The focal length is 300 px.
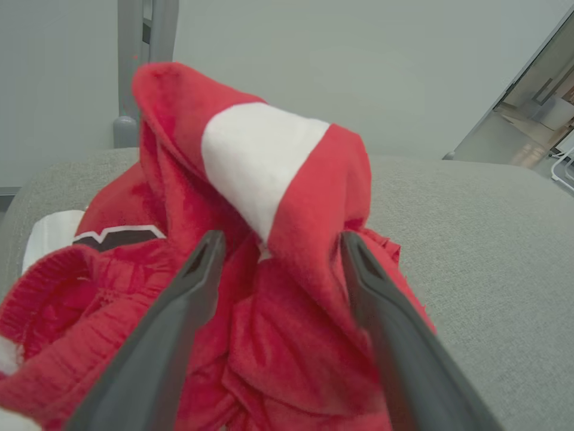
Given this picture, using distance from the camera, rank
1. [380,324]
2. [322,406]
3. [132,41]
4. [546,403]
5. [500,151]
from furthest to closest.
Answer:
[500,151] > [132,41] > [546,403] > [322,406] > [380,324]

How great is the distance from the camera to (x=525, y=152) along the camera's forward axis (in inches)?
100.10

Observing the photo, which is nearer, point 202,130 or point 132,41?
point 202,130

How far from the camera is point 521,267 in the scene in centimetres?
32.5

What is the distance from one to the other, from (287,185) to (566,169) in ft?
10.645

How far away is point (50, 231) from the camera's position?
0.594 feet

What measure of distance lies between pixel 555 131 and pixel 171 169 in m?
4.310

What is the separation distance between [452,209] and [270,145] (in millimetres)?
332

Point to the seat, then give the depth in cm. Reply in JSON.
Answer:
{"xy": [487, 240], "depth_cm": 34.2}

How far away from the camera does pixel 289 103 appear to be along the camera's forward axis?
1.993 feet

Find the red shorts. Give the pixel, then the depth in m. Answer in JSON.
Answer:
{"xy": [272, 179], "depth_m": 0.104}

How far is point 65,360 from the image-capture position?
0.079 meters

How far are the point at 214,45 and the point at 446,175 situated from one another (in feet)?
1.369

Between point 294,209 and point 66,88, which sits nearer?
point 294,209

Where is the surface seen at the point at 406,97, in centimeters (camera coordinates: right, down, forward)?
(29.5, -29.2, 73.5)

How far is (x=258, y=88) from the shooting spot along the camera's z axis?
0.556 m

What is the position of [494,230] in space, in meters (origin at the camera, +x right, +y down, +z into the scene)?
(0.253, 0.018, 0.366)

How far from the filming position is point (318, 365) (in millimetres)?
100

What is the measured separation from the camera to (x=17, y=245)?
18.1 cm
